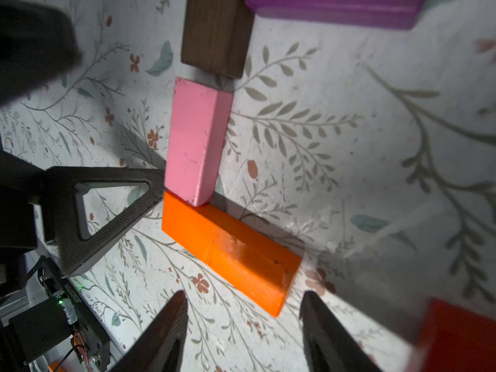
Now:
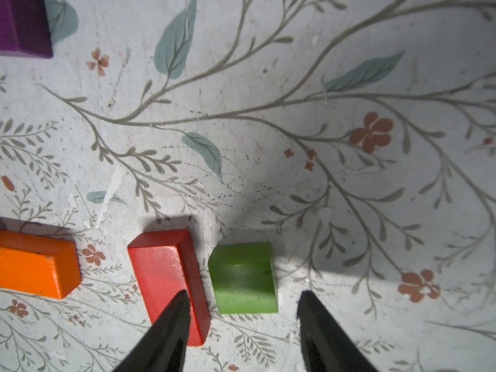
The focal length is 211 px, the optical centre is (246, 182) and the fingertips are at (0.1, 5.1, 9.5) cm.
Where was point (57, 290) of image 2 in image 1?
[276, 306]
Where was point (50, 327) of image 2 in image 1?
[223, 315]
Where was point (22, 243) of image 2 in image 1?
[252, 239]
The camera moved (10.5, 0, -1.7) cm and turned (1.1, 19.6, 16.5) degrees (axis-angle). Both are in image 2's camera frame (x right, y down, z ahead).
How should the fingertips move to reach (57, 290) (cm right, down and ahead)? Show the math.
Match in image 1: (276, 306)
Lens distortion: small
Without the rotation = (276, 306) rotated by (-1.1, -19.6, -16.5) degrees = (239, 306)
Disparity in x = 239 - 57 = 182 px
Pixels from centre = 239 - 246 = -7 px
Depth = (focal length · move right - pixels from centre · move ahead) / disparity = (211 · 10.5 - (-7) · (-1.7)) / 182 = (2215.5 - 11.9) / 182 = 2203.6 / 182 = 12.1 cm
Right of the camera ≈ -10.9 cm
Down from the camera ≈ 5.8 cm
Offset = (right, down, depth) - fingertips = (-10.9, 5.8, 12.1) - (0.1, 5.1, 9.5) = (-11.0, 0.7, 2.6) cm
Between the fingers? no
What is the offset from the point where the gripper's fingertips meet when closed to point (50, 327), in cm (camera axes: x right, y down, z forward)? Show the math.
Match in image 1: (223, 315)
Lens distortion: small
Without the rotation = (223, 315) rotated by (-1.1, -19.6, -16.5) degrees = (189, 342)
Disparity in x = 189 - 50 = 139 px
Pixels from centre = 189 - 246 = -57 px
Depth = (focal length · move right - pixels from centre · move ahead) / disparity = (211 · 10.5 - (-57) · (-1.7)) / 139 = (2215.5 - 96.9) / 139 = 2118.6 / 139 = 15.2 cm
Right of the camera ≈ -14.2 cm
Down from the camera ≈ 9.8 cm
Offset = (right, down, depth) - fingertips = (-14.2, 9.8, 15.2) - (0.1, 5.1, 9.5) = (-14.3, 4.7, 5.7) cm
Between the fingers? no
